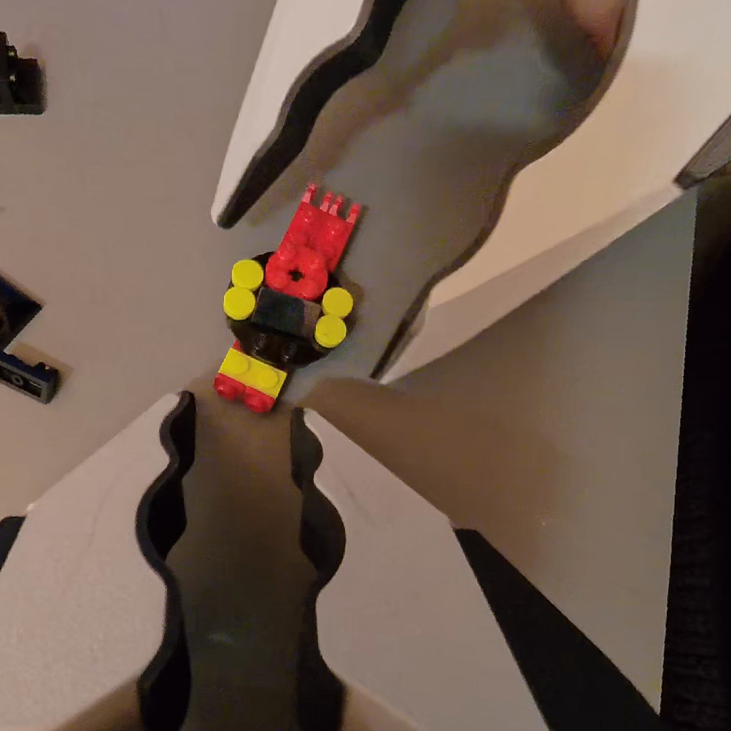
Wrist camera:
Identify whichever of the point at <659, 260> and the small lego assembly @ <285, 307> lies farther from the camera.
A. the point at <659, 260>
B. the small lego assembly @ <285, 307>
A.
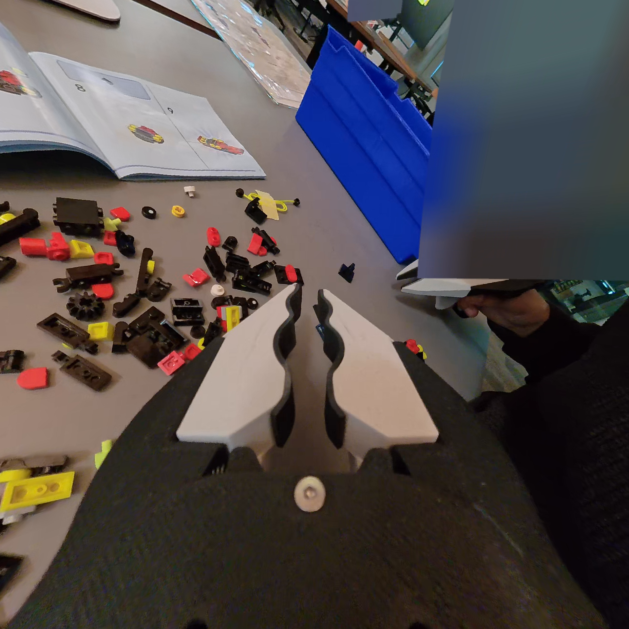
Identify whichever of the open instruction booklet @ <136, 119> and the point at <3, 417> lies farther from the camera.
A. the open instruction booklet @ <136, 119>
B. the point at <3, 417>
A.
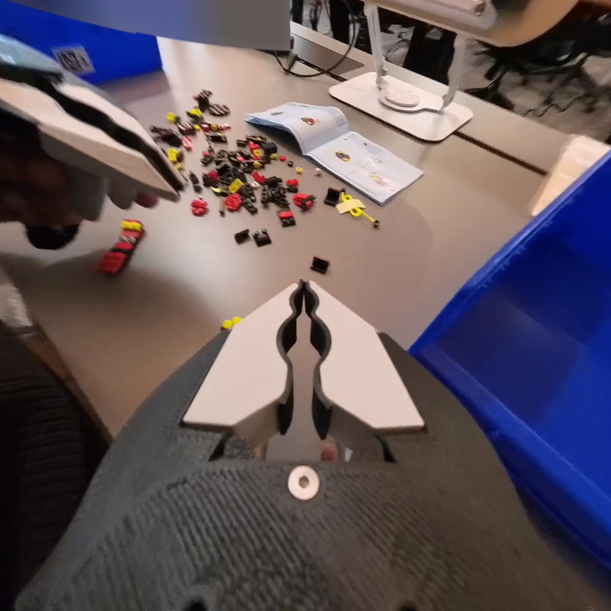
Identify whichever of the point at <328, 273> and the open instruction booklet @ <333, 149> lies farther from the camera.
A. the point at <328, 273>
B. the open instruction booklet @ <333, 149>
B.
